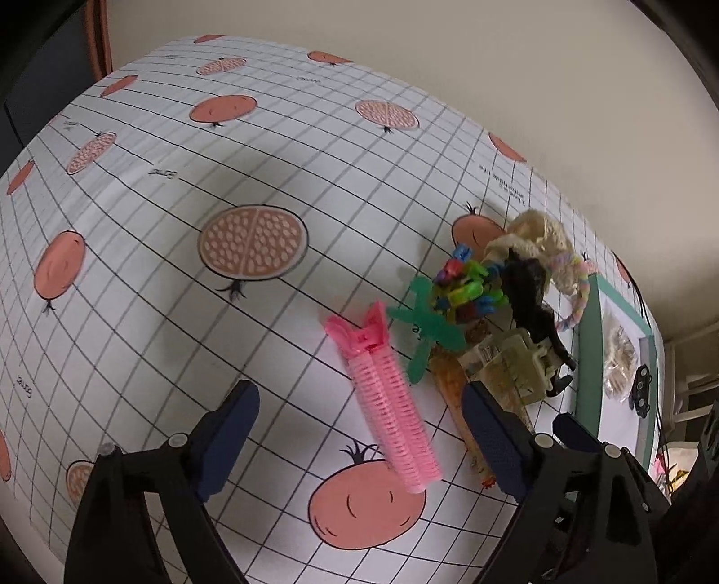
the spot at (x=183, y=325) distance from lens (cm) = 13.7
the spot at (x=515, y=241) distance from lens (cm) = 16.7
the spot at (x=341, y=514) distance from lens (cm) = 12.5
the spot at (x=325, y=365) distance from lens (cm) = 15.1
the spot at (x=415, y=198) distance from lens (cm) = 21.0
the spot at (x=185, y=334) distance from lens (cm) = 13.6
